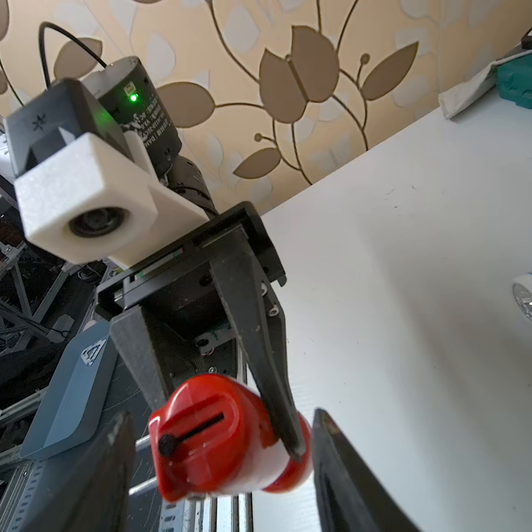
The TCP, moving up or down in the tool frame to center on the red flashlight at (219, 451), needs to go 10 millimeters down.
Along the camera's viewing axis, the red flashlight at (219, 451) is 99 millimeters out.
